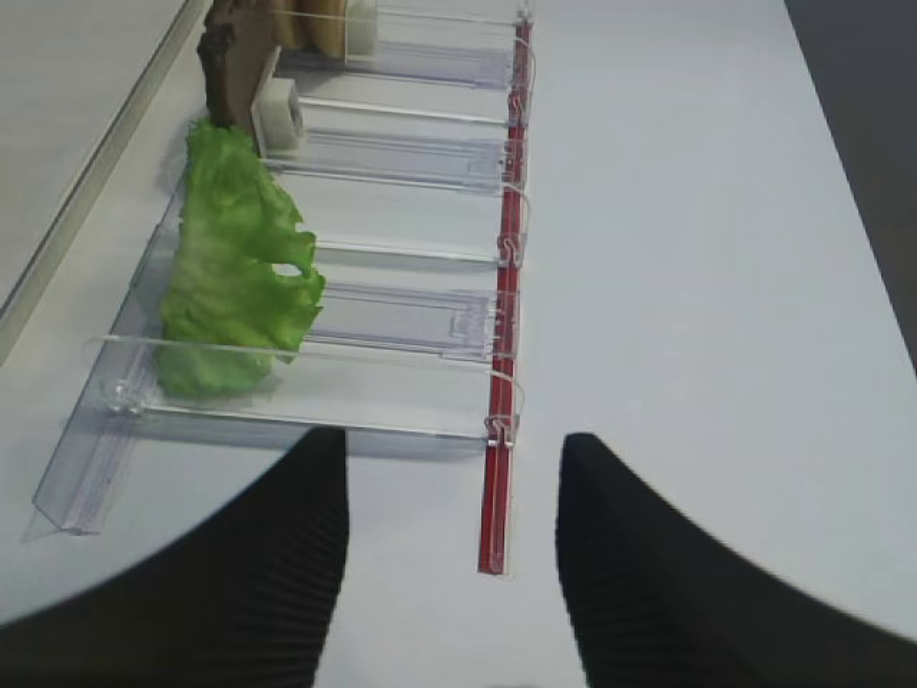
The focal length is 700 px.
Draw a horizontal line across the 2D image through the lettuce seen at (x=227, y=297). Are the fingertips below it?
yes
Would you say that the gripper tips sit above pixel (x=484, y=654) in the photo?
yes
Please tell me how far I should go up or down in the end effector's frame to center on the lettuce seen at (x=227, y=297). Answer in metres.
down 0.030 m
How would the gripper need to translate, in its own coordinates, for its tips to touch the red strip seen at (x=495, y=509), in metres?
right 0.015 m, down 0.112 m, forward 0.139 m
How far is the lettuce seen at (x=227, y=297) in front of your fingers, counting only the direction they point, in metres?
0.172 m
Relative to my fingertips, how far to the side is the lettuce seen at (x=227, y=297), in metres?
left 0.097 m
